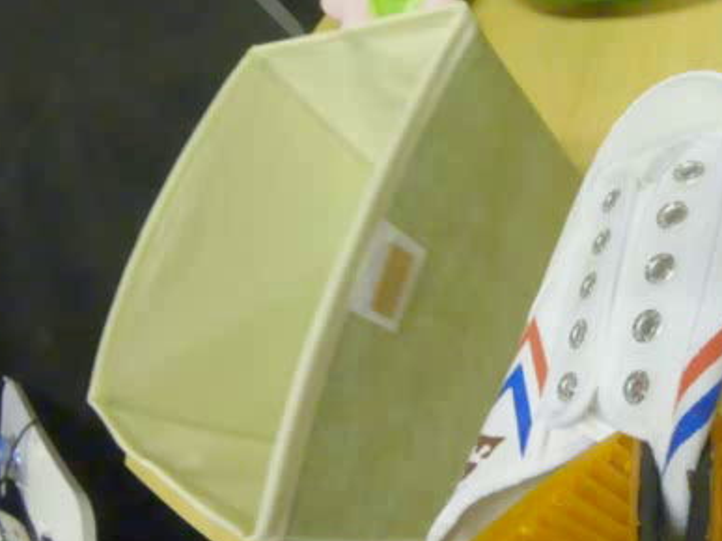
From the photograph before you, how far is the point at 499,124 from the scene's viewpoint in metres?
0.277

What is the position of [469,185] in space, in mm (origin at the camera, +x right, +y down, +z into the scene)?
(50, -44, 270)

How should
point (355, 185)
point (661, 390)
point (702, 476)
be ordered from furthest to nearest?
point (355, 185) → point (661, 390) → point (702, 476)

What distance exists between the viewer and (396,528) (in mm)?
265

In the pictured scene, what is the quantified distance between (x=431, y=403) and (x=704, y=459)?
173 mm

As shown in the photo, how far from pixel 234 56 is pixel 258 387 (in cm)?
76.0

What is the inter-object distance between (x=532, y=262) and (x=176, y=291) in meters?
0.227

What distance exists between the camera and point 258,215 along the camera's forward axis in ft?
1.344

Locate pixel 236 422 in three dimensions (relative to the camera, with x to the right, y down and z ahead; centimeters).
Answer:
(-9.9, 11.8, 40.2)

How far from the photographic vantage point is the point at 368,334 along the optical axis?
0.245 metres

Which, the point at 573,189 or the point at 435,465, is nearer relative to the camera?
the point at 435,465

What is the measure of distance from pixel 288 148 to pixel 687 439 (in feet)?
1.152

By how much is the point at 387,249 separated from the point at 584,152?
0.672 feet

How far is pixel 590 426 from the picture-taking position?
0.137m

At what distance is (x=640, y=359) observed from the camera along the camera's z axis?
13.2 centimetres

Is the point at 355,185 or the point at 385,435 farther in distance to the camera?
the point at 355,185

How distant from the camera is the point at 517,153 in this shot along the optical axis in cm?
29.0

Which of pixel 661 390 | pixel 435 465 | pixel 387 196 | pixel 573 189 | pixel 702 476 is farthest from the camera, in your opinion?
pixel 573 189

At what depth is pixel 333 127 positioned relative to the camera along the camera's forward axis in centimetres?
42.5

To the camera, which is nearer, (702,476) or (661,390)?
(702,476)

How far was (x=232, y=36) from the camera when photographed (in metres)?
0.963

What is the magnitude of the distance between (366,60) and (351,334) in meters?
0.180

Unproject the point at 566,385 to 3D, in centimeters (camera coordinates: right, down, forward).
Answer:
(5.2, 3.6, 15.2)
